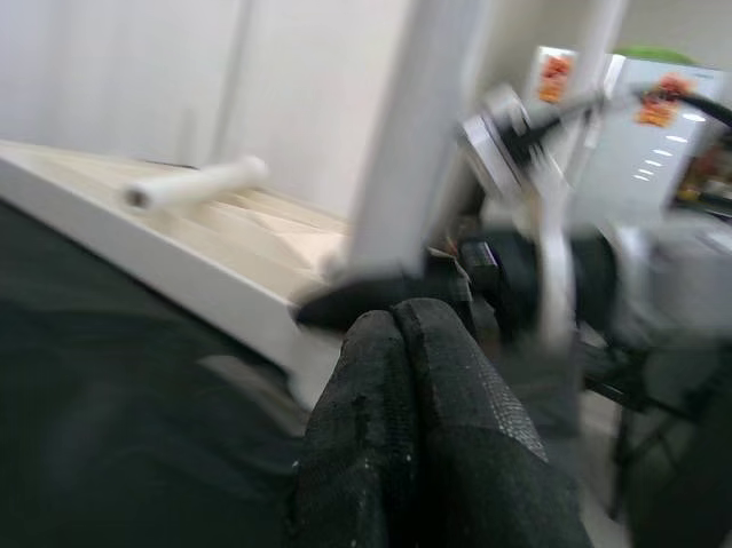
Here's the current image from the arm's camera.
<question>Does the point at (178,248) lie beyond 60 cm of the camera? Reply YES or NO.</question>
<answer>NO</answer>
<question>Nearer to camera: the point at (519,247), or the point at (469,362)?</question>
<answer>the point at (469,362)</answer>
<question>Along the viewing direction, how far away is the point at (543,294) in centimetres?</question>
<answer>21.4 cm</answer>
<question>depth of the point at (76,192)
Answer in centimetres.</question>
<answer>38.6 cm</answer>
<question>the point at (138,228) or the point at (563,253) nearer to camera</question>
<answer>the point at (563,253)</answer>
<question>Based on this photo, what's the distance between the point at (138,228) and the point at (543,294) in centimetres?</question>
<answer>28.7 cm</answer>
